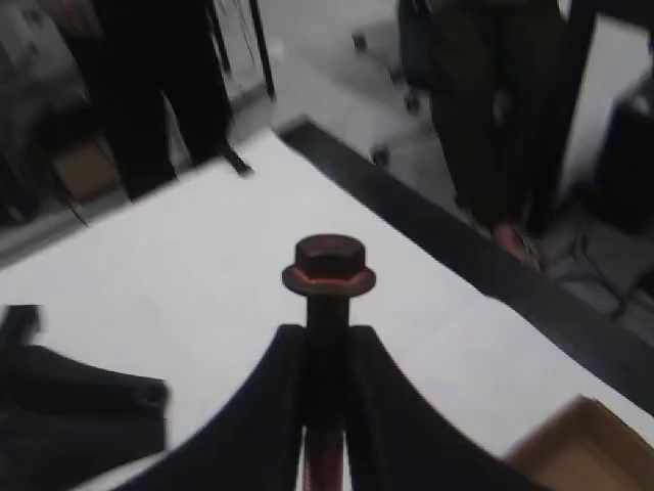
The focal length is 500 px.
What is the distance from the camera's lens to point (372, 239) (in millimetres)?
608

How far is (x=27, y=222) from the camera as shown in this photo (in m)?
1.75

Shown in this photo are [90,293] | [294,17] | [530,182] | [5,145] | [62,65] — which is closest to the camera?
[90,293]

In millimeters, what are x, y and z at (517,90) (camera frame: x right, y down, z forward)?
(496, -349, 1328)

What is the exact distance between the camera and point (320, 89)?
2.19 m

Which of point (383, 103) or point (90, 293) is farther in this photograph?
point (383, 103)

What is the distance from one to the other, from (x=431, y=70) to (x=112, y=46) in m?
0.84

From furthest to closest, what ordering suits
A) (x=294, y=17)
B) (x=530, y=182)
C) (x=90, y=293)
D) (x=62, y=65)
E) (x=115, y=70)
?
(x=294, y=17), (x=62, y=65), (x=530, y=182), (x=115, y=70), (x=90, y=293)

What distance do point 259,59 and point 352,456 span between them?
8.017 ft

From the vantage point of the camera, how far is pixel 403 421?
0.08m

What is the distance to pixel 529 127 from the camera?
1.32 metres

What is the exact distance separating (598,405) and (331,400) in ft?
1.27

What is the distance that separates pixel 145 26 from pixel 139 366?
82.0 cm

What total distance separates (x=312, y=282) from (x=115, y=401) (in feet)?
0.70

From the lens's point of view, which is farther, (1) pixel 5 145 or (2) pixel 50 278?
(1) pixel 5 145

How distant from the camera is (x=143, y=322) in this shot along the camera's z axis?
0.56 metres

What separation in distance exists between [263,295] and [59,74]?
2.28m

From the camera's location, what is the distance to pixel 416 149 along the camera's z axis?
6.004ft

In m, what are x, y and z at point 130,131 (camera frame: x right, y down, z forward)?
(-0.476, -0.219, 1.206)

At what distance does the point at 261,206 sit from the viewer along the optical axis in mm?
669

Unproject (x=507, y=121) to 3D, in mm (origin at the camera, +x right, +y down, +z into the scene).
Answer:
(485, -277, 1370)

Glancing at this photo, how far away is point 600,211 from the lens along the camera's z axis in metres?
1.53

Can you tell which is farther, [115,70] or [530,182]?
[530,182]
